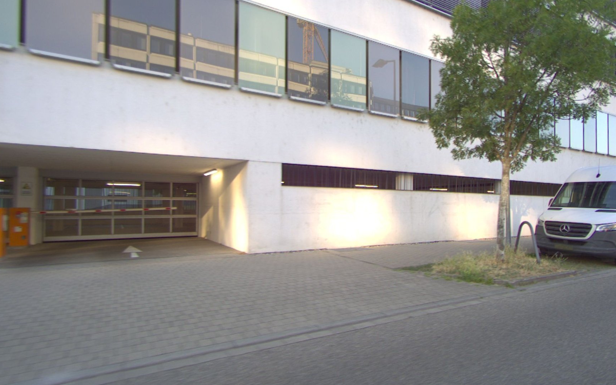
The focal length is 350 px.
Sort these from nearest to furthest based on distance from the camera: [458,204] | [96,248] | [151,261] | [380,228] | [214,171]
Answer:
[151,261], [96,248], [380,228], [214,171], [458,204]

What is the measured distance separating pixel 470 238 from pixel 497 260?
519cm

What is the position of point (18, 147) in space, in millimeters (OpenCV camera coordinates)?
(-6327, -936, 7955)

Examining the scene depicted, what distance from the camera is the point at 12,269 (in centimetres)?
666

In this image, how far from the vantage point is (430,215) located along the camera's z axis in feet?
40.4

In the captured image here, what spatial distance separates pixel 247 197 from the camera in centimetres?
907

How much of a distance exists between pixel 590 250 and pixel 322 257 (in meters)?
6.52

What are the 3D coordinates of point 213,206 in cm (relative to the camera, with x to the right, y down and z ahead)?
(-319, 46, 1199)

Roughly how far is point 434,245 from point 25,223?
1188 centimetres

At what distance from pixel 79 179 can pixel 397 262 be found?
425 inches

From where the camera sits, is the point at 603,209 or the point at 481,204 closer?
the point at 603,209

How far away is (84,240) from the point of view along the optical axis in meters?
11.4

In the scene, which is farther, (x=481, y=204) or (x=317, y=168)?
(x=481, y=204)

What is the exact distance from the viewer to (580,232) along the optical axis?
8.25 meters

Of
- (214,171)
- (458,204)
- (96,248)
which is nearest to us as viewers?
(96,248)

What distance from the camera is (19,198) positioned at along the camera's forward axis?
10.9 metres

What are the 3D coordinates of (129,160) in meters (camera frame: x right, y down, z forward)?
(-5.04, -0.85, 10.17)

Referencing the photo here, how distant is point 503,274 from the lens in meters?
6.34

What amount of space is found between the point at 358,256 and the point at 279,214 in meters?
2.47

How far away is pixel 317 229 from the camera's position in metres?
10.0

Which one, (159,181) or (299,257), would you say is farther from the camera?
(159,181)

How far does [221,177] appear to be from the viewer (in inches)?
442

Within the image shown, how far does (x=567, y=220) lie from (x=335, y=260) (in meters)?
6.05
